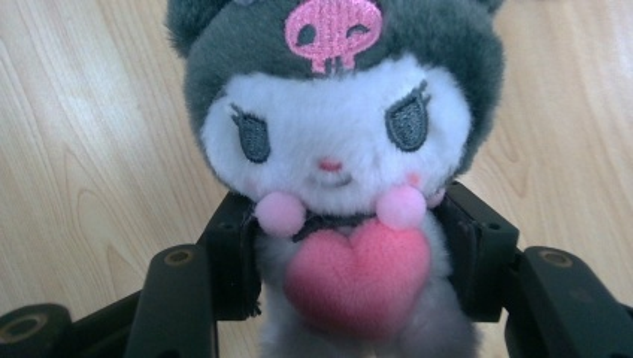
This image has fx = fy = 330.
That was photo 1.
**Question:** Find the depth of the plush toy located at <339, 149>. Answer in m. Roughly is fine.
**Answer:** I'd estimate 0.07m.

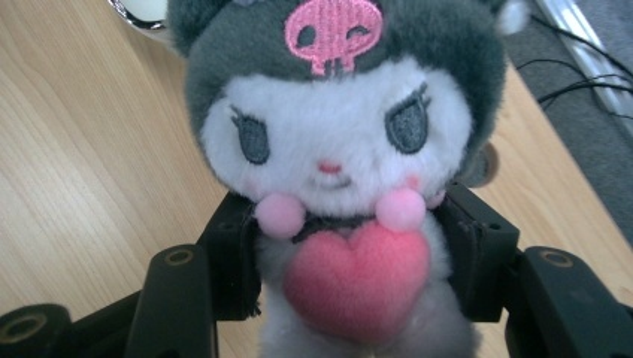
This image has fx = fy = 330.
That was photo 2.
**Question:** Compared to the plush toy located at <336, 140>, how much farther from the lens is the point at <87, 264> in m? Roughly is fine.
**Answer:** About 0.22m.

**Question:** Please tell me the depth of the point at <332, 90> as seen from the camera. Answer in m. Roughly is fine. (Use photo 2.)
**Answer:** Approximately 0.06m.

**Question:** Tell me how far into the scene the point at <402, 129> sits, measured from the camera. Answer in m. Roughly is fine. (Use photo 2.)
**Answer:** Looks like 0.07m.

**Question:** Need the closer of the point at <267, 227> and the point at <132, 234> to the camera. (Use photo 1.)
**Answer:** That would be the point at <267, 227>.

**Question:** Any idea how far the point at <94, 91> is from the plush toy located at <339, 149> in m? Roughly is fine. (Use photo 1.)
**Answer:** Roughly 0.22m in a straight line.

